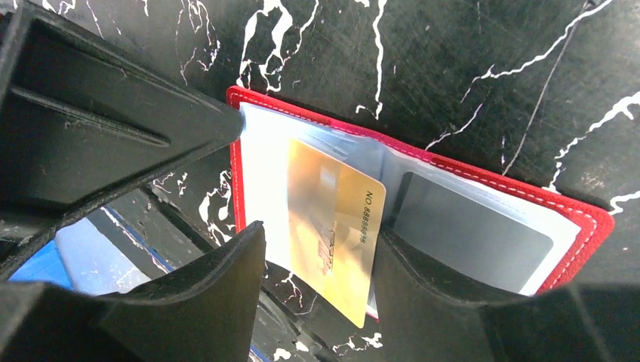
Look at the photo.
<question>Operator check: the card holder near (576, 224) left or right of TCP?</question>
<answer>right</answer>
